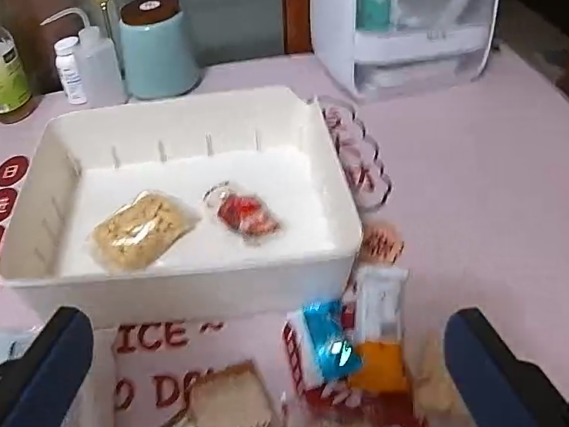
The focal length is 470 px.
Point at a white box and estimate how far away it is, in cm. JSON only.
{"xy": [264, 141], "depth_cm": 57.7}
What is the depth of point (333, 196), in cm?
45.6
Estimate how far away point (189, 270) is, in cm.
35.4
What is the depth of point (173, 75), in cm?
66.8
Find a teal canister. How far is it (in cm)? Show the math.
Location: (157, 54)
Endpoints: (121, 52), (190, 41)
Span in the image = √((190 − 121)² + (52 − 41)²) = 70 px
Physical span ≈ 10.1 cm
Distance from the camera = focal length × physical span / span in the image = 470 × 10.1 / 70 = 67.8 cm
